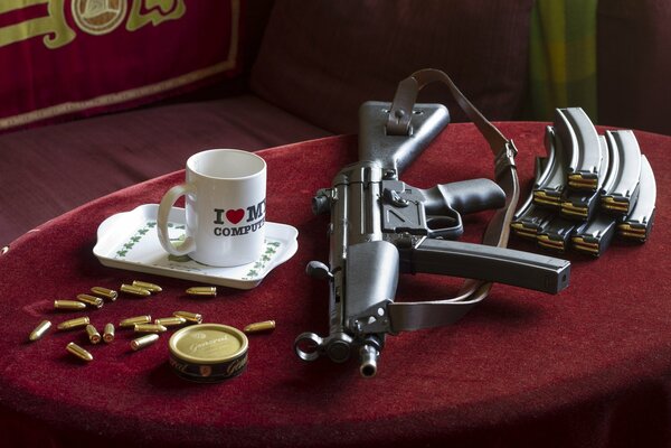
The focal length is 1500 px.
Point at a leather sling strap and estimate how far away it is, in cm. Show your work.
Pixel: (494, 225)
Edge pixels: (454, 84), (454, 322)
Size in the image = 322 − 84 = 238 px
True size ≈ 24.0 cm
Depth = focal length × true size ÷ size in the image = 1500 × 24.0 ÷ 238 = 151.3 cm
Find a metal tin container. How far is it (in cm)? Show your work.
Pixel: (208, 353)
Edge pixels: (170, 354), (246, 351)
Size in the image = √((246 − 170)² + (354 − 351)²) = 76 px
True size ≈ 6.4 cm
Depth = focal length × true size ÷ size in the image = 1500 × 6.4 ÷ 76 = 126.3 cm
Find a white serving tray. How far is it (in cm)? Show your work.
Pixel: (153, 260)
Edge pixels: (97, 240), (290, 258)
Size in the image = √((290 − 97)² + (258 − 240)²) = 194 px
True size ≈ 18.7 cm
Depth = focal length × true size ÷ size in the image = 1500 × 18.7 ÷ 194 = 144.6 cm
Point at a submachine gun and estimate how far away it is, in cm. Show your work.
Pixel: (413, 231)
Edge pixels: (361, 374), (469, 103)
Size in the image = √((469 − 361)² + (374 − 103)²) = 292 px
True size ≈ 27.4 cm
Depth = focal length × true size ÷ size in the image = 1500 × 27.4 ÷ 292 = 140.8 cm
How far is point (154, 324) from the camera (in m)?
1.328
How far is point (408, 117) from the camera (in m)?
1.697
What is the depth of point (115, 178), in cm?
199.9
